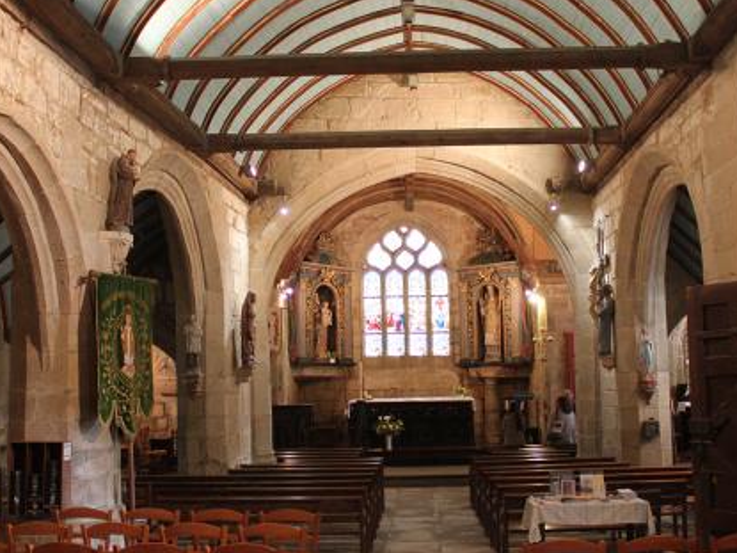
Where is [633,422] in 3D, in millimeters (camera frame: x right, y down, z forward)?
(3606, 1985, 13631)

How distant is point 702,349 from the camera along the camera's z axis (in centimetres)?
834

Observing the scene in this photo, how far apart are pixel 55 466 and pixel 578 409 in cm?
1011

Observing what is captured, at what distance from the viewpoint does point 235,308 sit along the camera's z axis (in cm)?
1494

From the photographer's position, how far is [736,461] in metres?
7.83

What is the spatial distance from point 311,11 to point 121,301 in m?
5.04

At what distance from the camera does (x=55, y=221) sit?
27.8ft

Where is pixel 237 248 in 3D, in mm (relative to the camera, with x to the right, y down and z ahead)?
(-2018, -436, 15416)

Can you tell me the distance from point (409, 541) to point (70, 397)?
4253 mm

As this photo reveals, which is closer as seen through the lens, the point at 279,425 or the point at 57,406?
the point at 57,406

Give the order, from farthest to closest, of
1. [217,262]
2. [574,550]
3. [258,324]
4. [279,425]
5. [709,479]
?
1. [279,425]
2. [258,324]
3. [217,262]
4. [709,479]
5. [574,550]

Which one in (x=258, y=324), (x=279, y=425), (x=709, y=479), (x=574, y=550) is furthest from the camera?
(x=279, y=425)

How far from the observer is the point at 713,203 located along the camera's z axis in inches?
375

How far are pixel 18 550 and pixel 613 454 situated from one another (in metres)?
9.28

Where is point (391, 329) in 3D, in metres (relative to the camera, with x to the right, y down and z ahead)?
(0.56, 1.28, 24.12)

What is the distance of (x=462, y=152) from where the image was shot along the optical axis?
53.5 feet

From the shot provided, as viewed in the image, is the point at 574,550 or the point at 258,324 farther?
the point at 258,324

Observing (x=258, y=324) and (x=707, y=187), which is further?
(x=258, y=324)

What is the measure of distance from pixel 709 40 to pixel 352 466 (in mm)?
6624

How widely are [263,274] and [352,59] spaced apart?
734 centimetres

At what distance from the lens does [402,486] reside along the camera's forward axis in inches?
661

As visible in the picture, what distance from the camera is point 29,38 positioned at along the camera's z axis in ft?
25.9

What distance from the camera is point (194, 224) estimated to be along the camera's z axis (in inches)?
533
